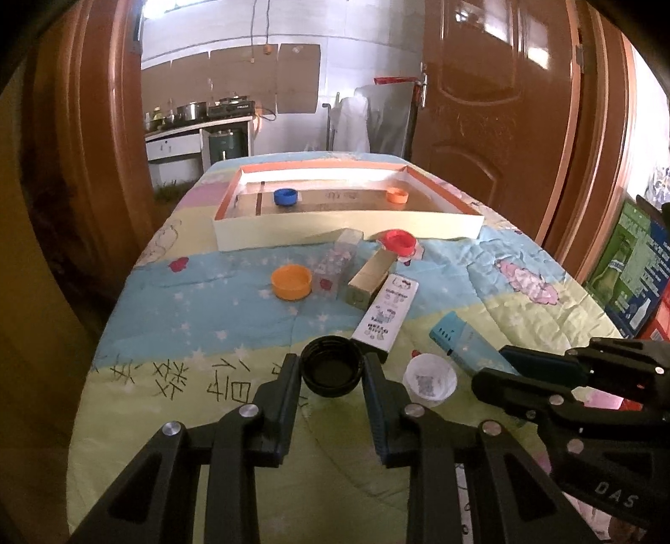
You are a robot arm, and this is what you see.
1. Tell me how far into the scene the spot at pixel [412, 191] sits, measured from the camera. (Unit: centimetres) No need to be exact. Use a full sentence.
Along the camera's viewing axis, the spot at pixel [412, 191] is 40 cm out.
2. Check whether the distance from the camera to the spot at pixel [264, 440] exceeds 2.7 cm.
yes
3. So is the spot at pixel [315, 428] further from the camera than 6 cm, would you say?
yes
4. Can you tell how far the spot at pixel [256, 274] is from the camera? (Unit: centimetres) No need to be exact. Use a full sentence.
Measured from the camera, the spot at pixel [256, 274] is 21 cm away.
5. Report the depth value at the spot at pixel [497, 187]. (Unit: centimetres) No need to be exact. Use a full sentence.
From the viewpoint of this photo, the spot at pixel [497, 187] is 66 cm away.
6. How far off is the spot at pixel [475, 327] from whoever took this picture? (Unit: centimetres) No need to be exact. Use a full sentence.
From the look of it, the spot at pixel [475, 327] is 17 cm from the camera.
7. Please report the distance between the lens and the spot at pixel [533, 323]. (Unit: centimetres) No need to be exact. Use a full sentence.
The distance from the camera to the spot at pixel [533, 323] is 17 cm.
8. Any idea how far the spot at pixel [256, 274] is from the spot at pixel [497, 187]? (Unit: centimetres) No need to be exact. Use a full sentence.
A string stretched from the spot at pixel [256, 274] to the spot at pixel [497, 187] would measure 78 cm.
